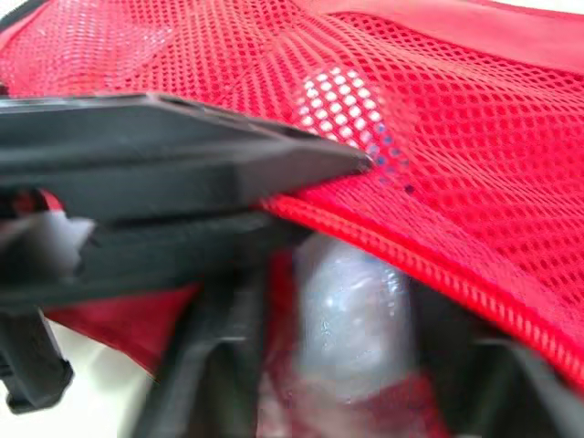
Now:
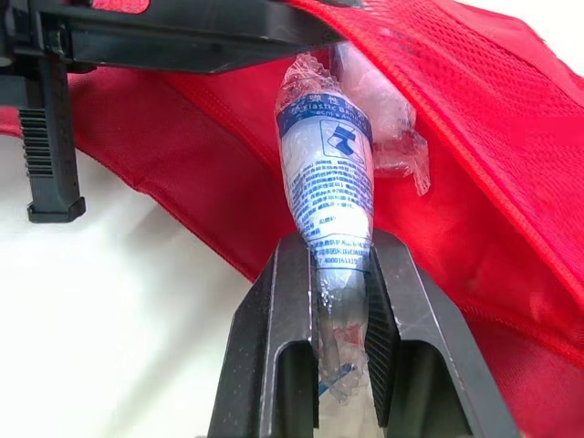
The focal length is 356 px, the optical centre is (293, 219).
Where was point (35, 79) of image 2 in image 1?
moved
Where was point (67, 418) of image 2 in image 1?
out of view
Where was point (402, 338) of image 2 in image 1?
on the gripper
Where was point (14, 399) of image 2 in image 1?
out of view
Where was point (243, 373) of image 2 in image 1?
on the gripper
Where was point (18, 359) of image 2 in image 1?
out of view
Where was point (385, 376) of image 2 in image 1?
on the gripper
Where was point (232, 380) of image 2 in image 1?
on the gripper
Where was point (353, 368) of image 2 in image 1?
moved
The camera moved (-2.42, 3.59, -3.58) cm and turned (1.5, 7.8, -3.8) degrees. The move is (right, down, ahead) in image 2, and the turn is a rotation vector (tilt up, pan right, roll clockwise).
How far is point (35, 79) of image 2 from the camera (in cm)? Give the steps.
In image 1: it moved, so can't triangulate
Estimated depth ≈ 9.0 cm
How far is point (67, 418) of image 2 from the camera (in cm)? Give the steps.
In image 1: out of view, so can't triangulate
Estimated depth ≈ 10.8 cm
